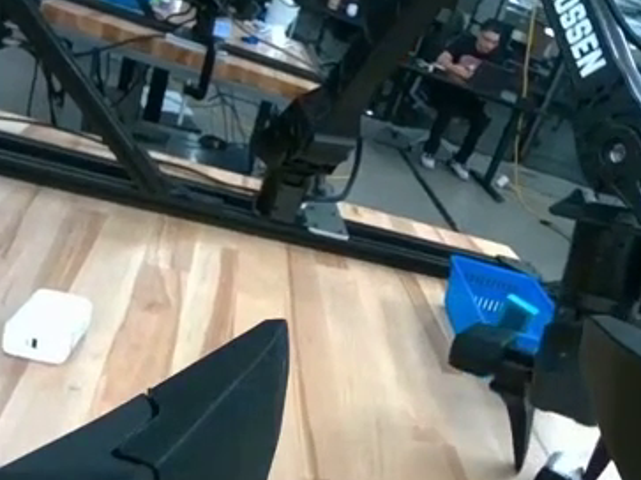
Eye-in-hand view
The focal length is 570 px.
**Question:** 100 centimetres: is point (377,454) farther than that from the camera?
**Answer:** no

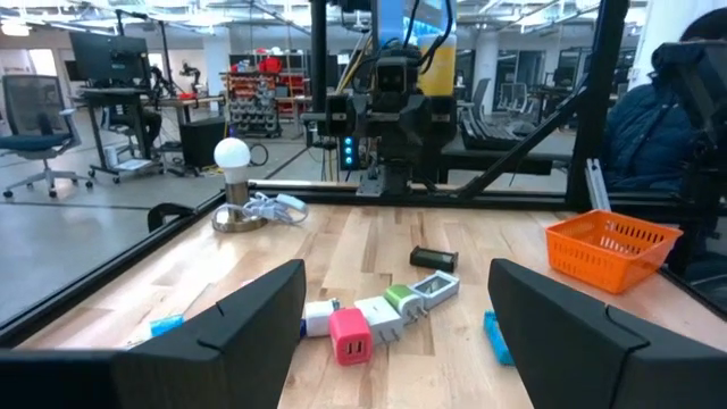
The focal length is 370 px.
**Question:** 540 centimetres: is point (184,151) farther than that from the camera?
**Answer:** no

